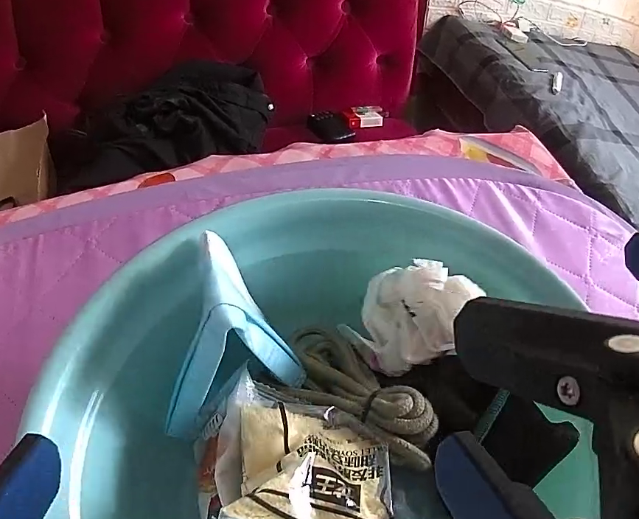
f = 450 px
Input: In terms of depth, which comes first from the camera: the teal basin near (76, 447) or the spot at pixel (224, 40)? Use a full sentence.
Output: The nearer to the camera, of the teal basin near (76, 447) and the spot at pixel (224, 40), is the teal basin near (76, 447).
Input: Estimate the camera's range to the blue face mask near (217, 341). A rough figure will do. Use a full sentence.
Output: The blue face mask near (217, 341) has a depth from the camera of 0.16 metres.
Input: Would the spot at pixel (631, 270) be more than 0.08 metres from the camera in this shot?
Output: yes
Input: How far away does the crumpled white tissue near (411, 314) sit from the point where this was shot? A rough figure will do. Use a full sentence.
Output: From the viewpoint of this photo, the crumpled white tissue near (411, 314) is 0.20 metres away.
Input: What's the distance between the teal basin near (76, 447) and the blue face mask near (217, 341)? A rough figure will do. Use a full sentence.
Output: Going straight from the teal basin near (76, 447) to the blue face mask near (217, 341) covers 0.07 metres.
